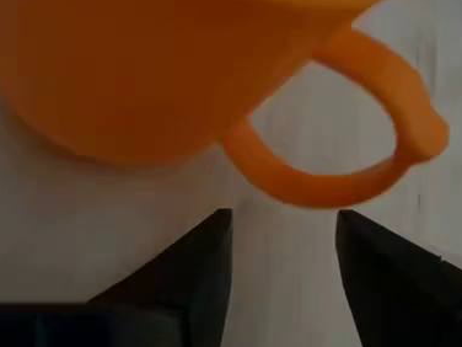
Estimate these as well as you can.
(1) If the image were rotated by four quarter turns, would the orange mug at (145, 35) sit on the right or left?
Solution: Left
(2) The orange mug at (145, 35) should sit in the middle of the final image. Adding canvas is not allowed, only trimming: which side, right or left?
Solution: Right
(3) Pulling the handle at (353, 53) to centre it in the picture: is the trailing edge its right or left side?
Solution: Right
